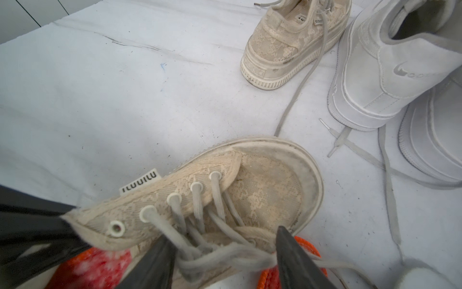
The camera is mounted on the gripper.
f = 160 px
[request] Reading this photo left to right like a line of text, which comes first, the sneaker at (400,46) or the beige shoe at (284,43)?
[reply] the beige shoe
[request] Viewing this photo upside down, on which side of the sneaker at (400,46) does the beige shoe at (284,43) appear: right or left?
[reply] right
